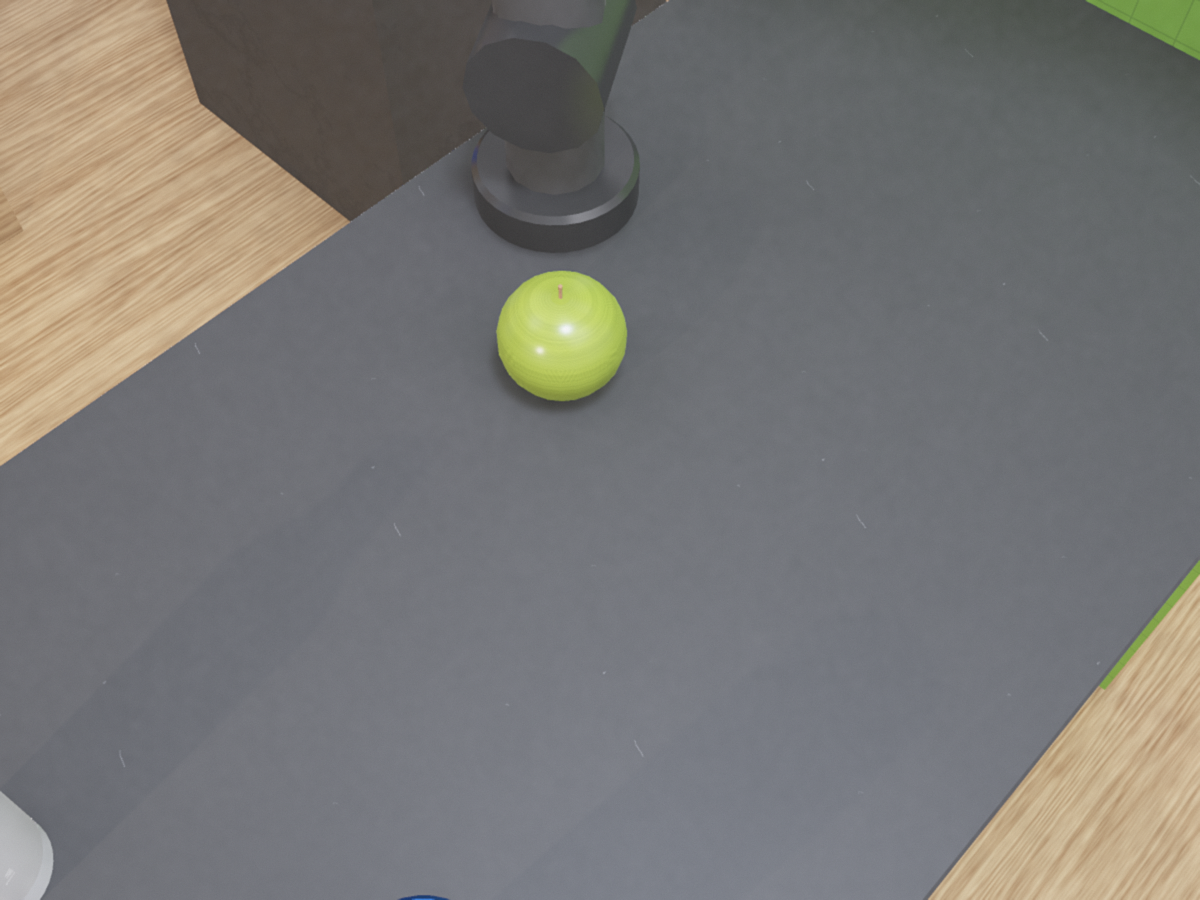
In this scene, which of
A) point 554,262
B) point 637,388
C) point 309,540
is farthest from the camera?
point 554,262

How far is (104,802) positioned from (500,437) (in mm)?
302

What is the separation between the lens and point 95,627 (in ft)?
2.42

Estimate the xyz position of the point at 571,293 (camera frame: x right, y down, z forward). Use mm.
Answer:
(-17, -93, 779)

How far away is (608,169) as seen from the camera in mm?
888

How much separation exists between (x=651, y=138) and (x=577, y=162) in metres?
0.12

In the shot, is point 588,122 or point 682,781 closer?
point 682,781

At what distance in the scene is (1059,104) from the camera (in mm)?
975

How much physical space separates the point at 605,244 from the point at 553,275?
0.379 ft

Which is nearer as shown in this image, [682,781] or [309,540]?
[682,781]

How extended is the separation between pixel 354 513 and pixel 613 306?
19.8cm

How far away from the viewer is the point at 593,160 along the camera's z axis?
0.87 m

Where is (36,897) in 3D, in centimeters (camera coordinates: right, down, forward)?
(-28.0, 22.3, 65.3)

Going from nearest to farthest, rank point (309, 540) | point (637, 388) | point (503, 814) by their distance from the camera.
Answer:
point (503, 814) < point (309, 540) < point (637, 388)

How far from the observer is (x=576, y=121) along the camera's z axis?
31.38 inches

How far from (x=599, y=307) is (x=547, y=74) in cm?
14.0

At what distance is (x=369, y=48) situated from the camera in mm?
1639

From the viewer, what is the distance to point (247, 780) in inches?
27.19

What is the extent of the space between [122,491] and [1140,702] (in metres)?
1.29

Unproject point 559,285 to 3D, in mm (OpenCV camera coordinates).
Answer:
(-24, -96, 768)

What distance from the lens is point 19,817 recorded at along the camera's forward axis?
2.083 ft

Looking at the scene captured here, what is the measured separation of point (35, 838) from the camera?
0.65 meters
